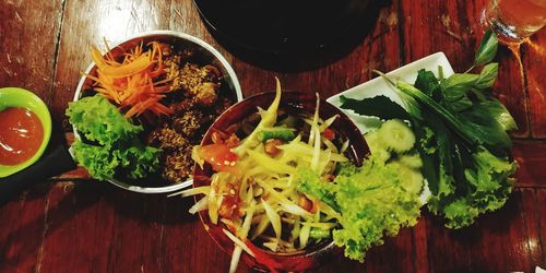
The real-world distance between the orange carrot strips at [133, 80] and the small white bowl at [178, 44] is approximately 0.071m.
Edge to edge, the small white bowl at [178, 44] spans 0.181m.
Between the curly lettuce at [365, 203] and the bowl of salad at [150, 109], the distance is 0.267m.
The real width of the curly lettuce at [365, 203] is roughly 0.112m.
